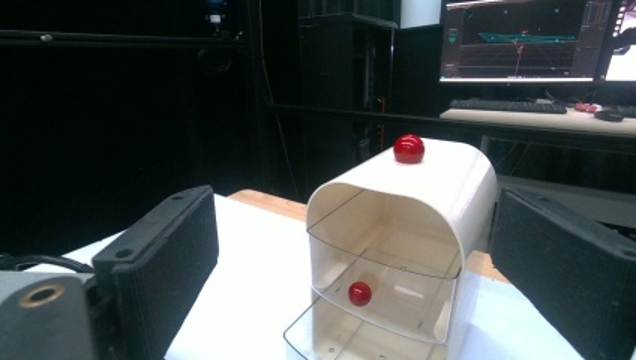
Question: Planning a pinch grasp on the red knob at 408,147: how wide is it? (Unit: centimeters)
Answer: 2.5

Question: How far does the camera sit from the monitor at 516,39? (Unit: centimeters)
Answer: 137.1

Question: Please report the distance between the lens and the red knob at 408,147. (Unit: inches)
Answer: 10.6

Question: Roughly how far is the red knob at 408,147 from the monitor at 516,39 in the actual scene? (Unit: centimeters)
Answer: 145.6

